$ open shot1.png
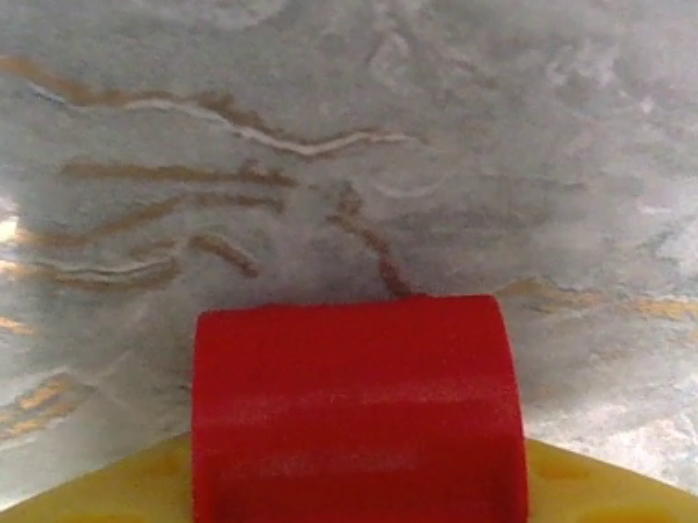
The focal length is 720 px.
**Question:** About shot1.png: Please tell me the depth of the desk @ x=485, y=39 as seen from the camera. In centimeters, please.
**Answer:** ~6.9 centimeters

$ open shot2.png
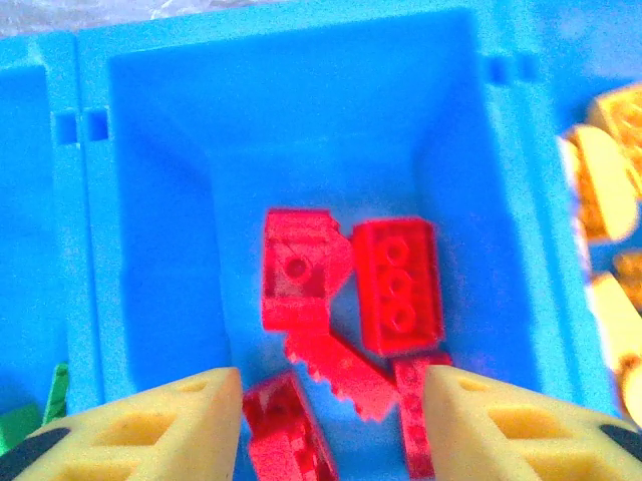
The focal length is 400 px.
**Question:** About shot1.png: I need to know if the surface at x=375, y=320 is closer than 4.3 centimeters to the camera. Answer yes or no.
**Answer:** No

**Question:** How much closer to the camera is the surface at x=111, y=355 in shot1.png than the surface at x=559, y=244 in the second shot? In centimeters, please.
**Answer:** 4.7 centimeters

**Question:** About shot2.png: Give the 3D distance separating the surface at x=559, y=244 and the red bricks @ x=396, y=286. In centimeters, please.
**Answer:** ~8.4 centimeters

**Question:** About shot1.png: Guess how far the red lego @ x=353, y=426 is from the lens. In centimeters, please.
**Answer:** ~6.9 centimeters

